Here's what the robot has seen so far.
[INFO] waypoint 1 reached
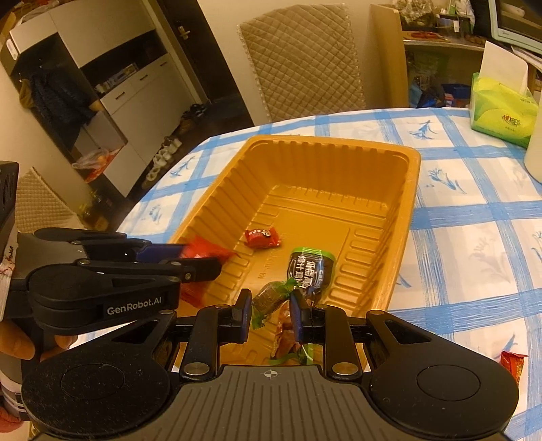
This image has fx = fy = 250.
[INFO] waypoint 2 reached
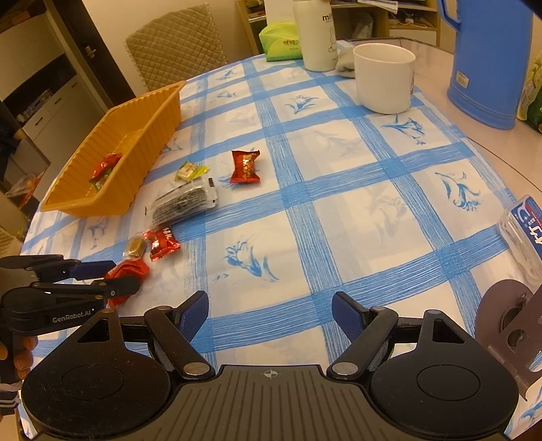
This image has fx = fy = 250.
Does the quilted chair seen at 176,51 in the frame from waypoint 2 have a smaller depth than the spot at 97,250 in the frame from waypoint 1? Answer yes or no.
No.

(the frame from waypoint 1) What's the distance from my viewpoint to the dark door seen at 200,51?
Approximately 2.271 m.

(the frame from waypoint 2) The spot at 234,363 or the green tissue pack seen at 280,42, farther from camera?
The green tissue pack seen at 280,42.

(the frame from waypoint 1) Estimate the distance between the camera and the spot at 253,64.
Approximately 0.844 m.

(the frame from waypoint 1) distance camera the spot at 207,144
Approximately 0.495 m.

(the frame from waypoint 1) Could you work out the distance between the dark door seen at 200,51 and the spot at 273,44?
Approximately 2.193 m.

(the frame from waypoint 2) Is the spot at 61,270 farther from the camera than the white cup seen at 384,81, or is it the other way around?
The white cup seen at 384,81.

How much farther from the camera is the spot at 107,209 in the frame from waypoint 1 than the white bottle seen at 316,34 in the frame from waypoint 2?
1.530 m.

